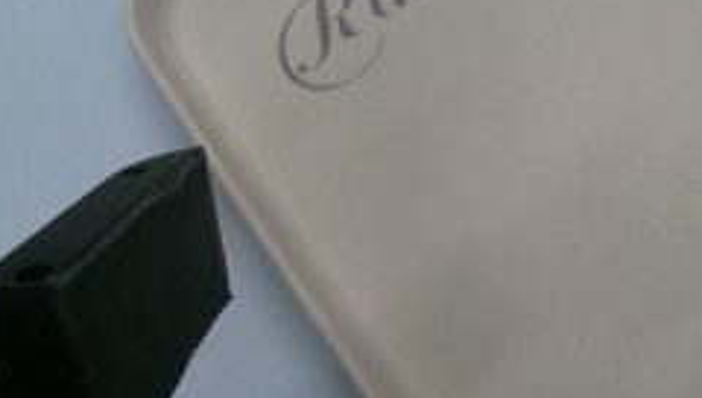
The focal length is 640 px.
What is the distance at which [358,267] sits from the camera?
0.157 m

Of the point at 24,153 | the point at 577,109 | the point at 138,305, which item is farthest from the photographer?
the point at 24,153

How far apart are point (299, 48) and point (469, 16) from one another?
49 millimetres

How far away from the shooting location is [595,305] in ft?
0.470

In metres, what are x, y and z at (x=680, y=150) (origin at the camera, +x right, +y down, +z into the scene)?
(0.085, -0.013, 0.154)

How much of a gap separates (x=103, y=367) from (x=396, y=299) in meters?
0.088

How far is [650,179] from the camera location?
0.501 feet

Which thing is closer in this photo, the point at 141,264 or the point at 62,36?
the point at 141,264

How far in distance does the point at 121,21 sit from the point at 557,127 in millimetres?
130

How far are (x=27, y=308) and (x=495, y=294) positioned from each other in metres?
0.105

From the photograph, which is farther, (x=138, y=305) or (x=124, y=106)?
(x=124, y=106)

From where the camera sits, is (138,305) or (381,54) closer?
(138,305)

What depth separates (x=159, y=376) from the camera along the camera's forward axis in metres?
0.084

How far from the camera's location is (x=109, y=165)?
18.2cm

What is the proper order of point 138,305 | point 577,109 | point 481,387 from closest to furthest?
point 138,305, point 481,387, point 577,109

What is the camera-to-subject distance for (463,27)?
17.9 centimetres

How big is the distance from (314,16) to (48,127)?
0.079m

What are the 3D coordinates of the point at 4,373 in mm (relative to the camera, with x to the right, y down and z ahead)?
(-36, 18, 70)

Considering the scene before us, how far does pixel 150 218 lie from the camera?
0.275 feet

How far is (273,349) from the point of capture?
0.154 metres

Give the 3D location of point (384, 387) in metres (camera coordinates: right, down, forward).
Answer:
(0.008, 0.044, 0.145)

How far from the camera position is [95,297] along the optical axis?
7.2cm
